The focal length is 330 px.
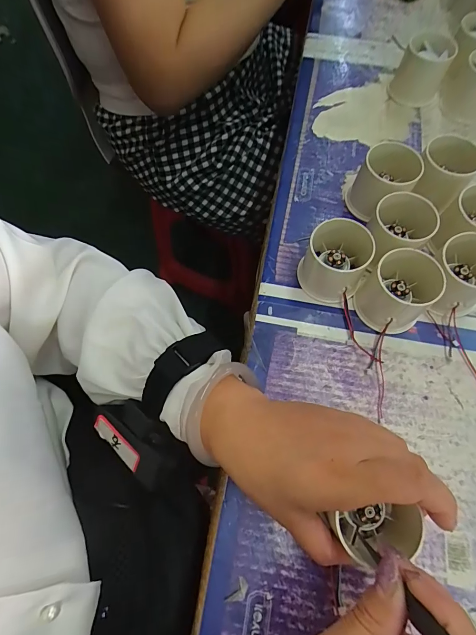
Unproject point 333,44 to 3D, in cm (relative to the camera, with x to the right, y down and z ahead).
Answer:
(12.5, -35.5, 43.3)

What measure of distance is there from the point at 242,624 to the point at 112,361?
0.634 ft

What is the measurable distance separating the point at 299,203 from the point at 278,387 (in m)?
0.190

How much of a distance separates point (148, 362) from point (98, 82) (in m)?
0.475

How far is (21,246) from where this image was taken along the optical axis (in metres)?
0.245

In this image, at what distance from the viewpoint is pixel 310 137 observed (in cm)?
37.6

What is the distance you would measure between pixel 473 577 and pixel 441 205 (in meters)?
0.289

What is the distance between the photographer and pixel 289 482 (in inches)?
7.46

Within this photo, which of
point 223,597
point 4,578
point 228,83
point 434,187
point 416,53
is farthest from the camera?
point 228,83

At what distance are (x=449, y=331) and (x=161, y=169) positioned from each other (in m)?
0.476

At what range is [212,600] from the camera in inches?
8.71

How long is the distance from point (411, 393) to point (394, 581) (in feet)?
0.471

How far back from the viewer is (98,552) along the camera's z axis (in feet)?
0.837

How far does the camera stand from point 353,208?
1.087 ft

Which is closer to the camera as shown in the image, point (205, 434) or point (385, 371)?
point (205, 434)

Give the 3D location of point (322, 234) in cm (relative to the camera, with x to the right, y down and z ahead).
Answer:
(7.3, -7.1, 28.7)

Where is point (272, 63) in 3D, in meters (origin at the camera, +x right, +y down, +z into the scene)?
(0.061, -0.453, 0.594)

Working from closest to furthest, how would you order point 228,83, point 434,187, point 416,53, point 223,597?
point 223,597, point 434,187, point 416,53, point 228,83

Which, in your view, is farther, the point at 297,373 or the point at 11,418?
the point at 297,373

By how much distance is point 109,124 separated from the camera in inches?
20.86

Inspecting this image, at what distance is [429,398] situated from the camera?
10.59 inches

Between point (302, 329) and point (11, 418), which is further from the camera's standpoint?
point (302, 329)

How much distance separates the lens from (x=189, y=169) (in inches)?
20.68
